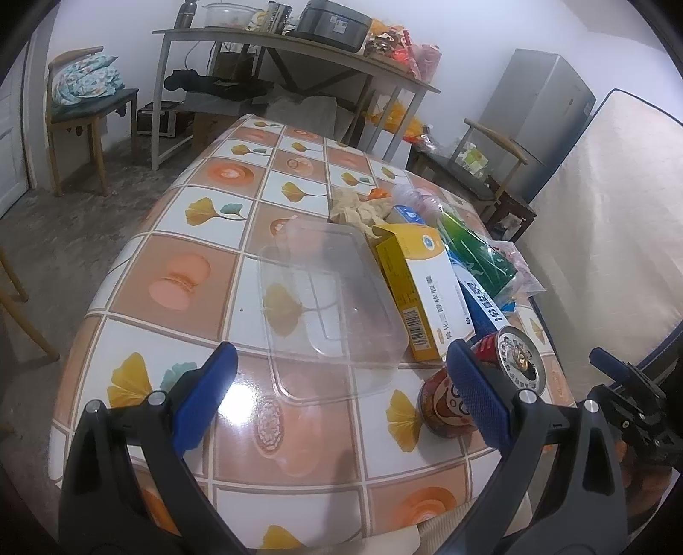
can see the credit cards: No.
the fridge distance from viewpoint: 127.6 cm.
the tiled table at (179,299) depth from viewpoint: 17.3 cm.
